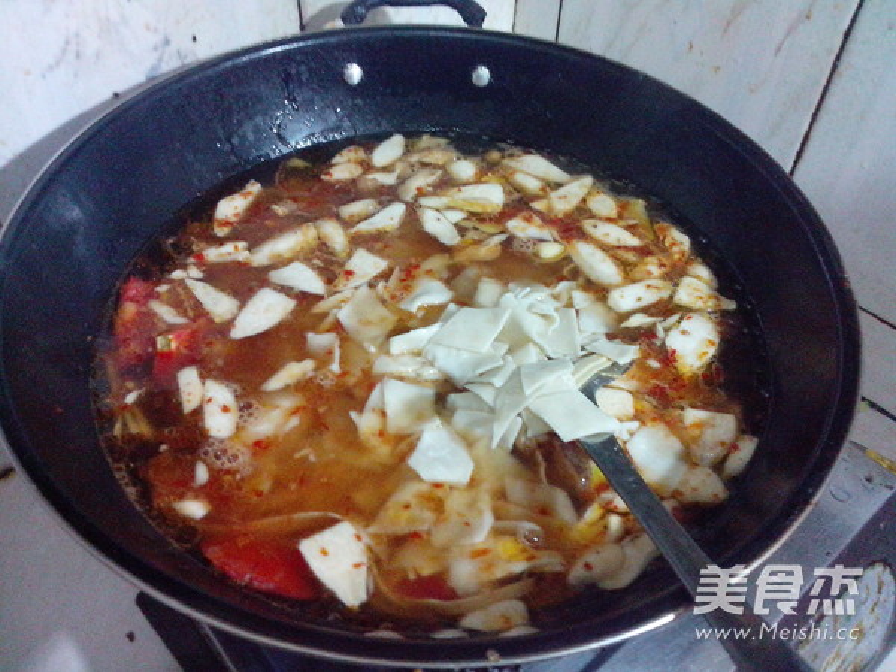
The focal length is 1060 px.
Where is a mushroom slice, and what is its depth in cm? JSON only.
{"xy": [538, 168], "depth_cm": 56.3}
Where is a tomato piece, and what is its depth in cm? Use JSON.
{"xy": [263, 566], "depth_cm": 39.8}
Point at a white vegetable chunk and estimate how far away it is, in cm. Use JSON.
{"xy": [339, 562], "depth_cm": 39.6}
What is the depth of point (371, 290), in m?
0.49
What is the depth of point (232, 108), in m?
0.54
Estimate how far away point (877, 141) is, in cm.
48.4
